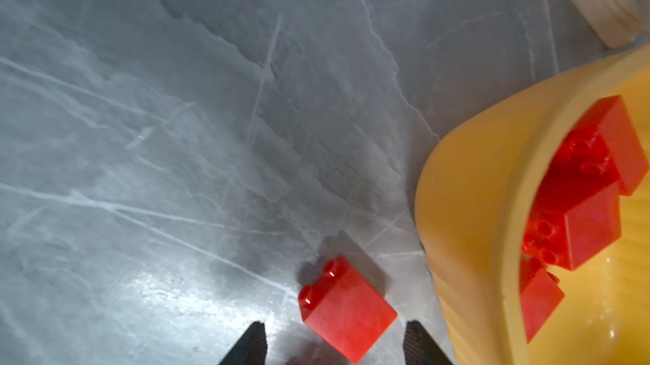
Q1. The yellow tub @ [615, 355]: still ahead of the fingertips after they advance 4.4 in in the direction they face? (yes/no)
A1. no

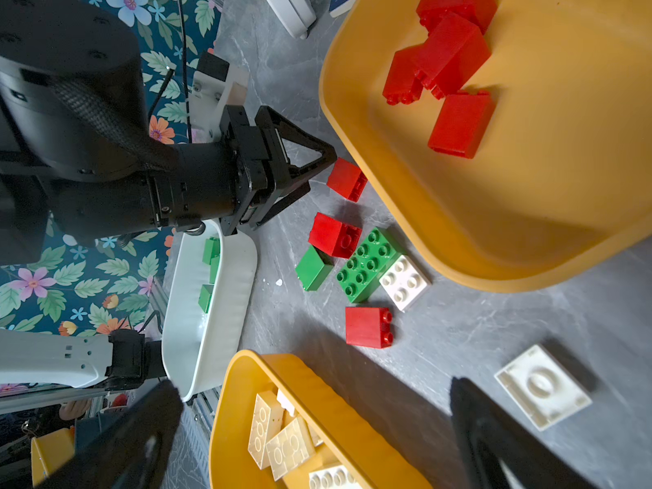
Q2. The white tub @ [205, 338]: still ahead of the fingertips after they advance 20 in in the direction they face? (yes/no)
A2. no

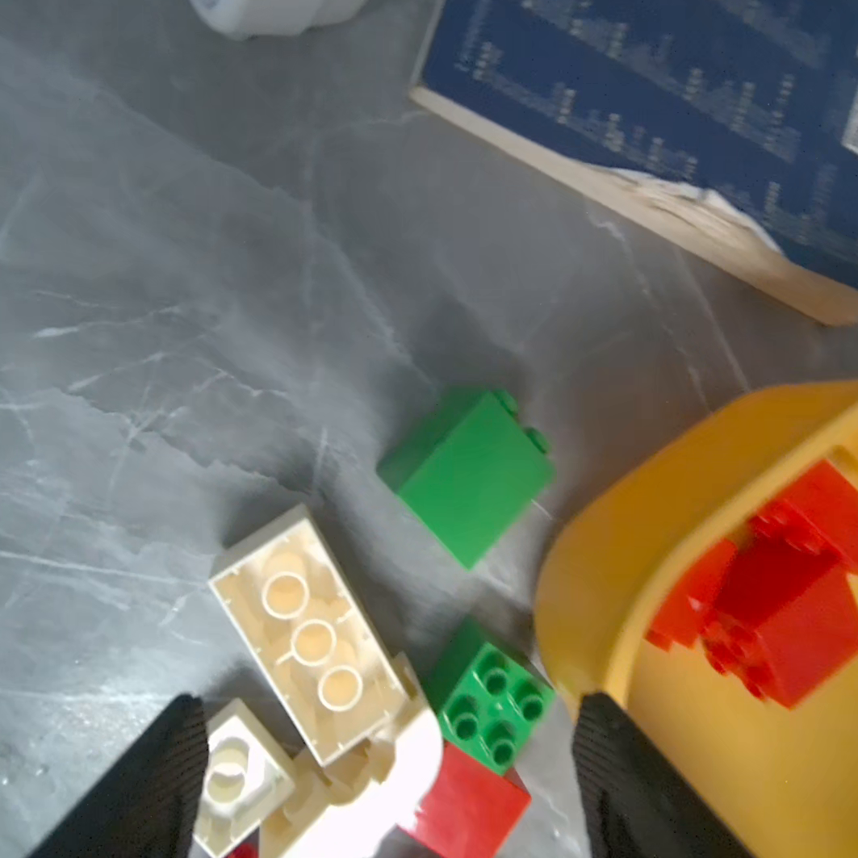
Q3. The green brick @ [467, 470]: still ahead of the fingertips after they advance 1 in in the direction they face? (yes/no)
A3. yes

